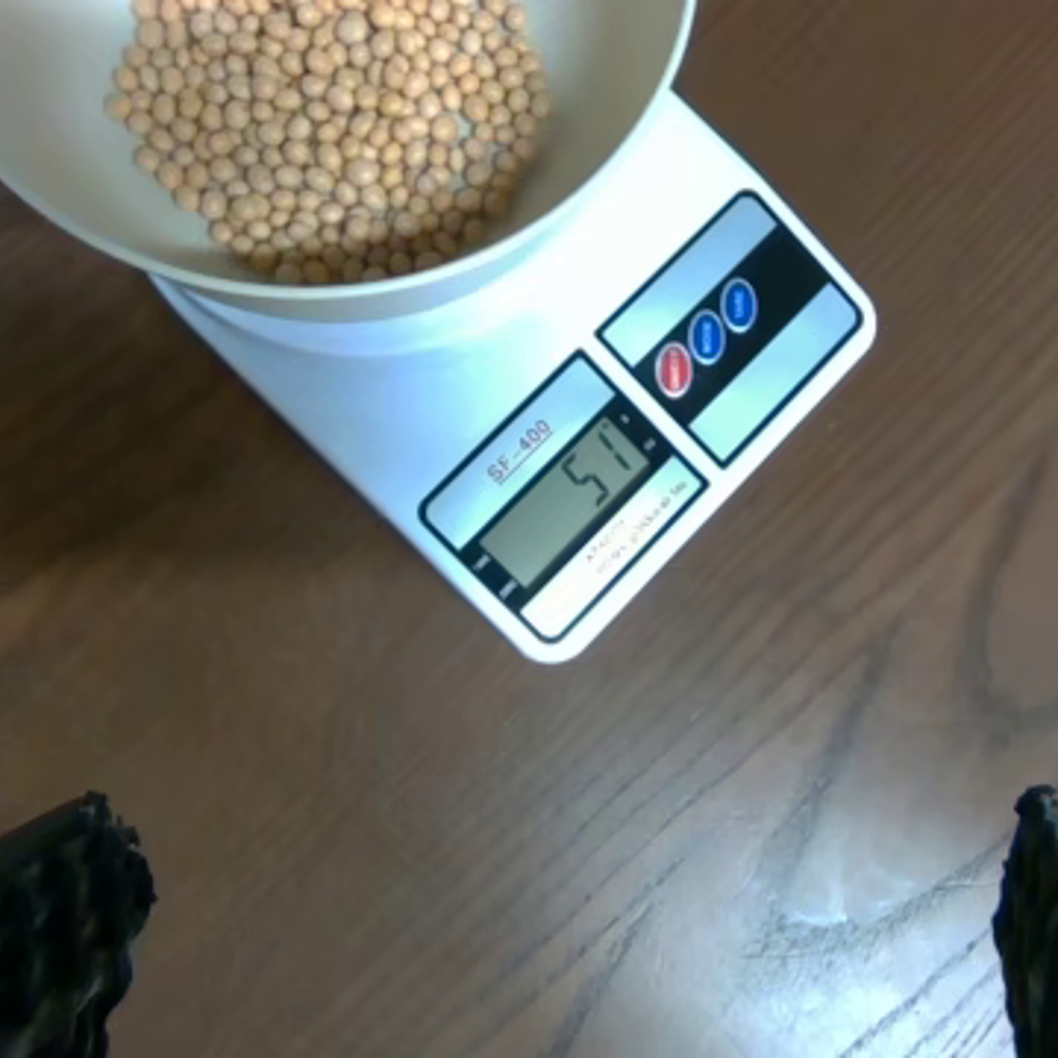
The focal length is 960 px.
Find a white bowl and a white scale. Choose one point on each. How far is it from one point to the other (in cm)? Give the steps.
White bowl: at (16, 57), depth: about 21.8 cm
White scale: at (551, 415), depth: about 27.4 cm
Offset in the image plane: about 14.4 cm
Depth offset = 27.4 - 21.8 = 5.6 cm
Total distance = sqrt(offset in the image plane^2 + depth offset^2) = sqrt(14.4^2 + 5.6^2) = 15.5 cm
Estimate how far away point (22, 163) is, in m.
0.196
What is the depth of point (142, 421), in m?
0.282
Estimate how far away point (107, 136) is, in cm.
24.3
